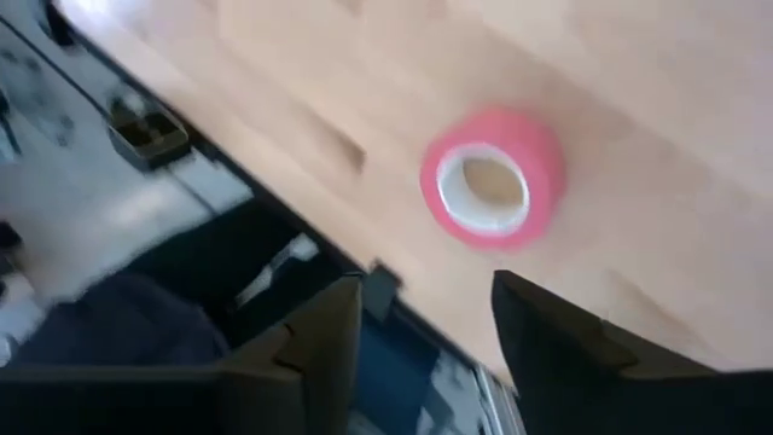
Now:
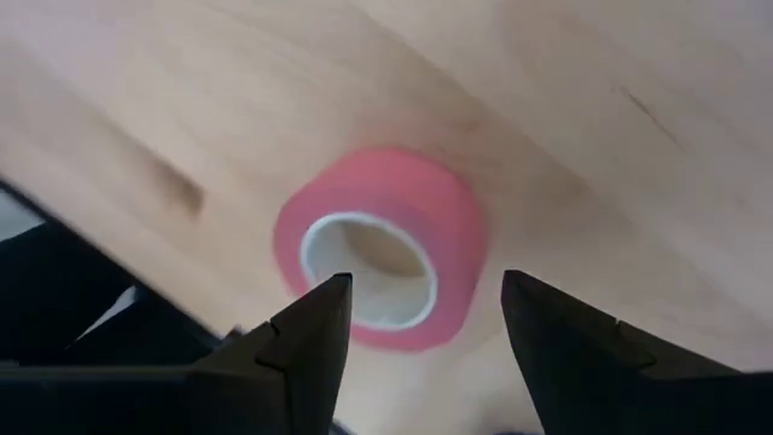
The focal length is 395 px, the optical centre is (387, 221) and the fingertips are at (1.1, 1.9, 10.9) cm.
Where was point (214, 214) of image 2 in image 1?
[372, 168]
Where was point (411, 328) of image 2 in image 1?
[510, 231]
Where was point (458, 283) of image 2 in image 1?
[544, 199]
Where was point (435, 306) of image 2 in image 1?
[528, 215]
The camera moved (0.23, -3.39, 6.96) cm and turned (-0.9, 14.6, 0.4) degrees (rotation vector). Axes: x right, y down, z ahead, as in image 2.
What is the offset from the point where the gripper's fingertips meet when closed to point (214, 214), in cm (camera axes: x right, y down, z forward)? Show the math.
Match in image 1: (372, 168)
Lens distortion: small
Corrected for the turn = (372, 168) rotated by (0.9, -14.6, -0.4) degrees = (267, 160)
Shift in y = 160 - 214 = -54 px
Pixels from centre = 160 - 221 = -61 px
Depth = (focal length · move down - pixels from centre · move ahead) / shift = (395 · (-3.39) - (-61) · 6.96) / (-54) = (-1339.05 - (-424.56)) / (-54) = -914.49 / (-54) = 16.9 cm
Right of the camera = (x - centre x) · depth / focal length = (214 - 387) · 16.9 / 395 = -7.4 cm
Down from the camera = (y - centre y) · depth / focal length = (214 - 221) · 16.9 / 395 = -0.3 cm
From the fingertips = (right, down, depth) - fingertips = (-7.4, -0.3, 16.9) - (1.1, 1.9, 10.9) = (-8.5, -2.2, 6.0) cm
Between the fingers? no
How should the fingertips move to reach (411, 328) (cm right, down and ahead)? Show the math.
Match in image 1: (510, 231)
Lens distortion: small
Corrected for the turn = (510, 231) rotated by (0.9, -14.6, -0.4) degrees = (406, 224)
Shift in y = 224 - 328 = -104 px
Pixels from centre = 224 - 221 = 3 px
Depth = (focal length · move down - pixels from centre · move ahead) / shift = (395 · (-3.39) - 3 · 6.96) / (-104) = (-1339.05 - 20.88) / (-104) = -1359.93 / (-104) = 13.1 cm
Right of the camera = (x - centre x) · depth / focal length = (411 - 387) · 13.1 / 395 = 0.8 cm
Down from the camera = (y - centre y) · depth / focal length = (328 - 221) · 13.1 / 395 = 3.5 cm
From the fingertips = (right, down, depth) - fingertips = (0.8, 3.5, 13.1) - (1.1, 1.9, 10.9) = (-0.3, 1.6, 2.2) cm
Between the fingers? no
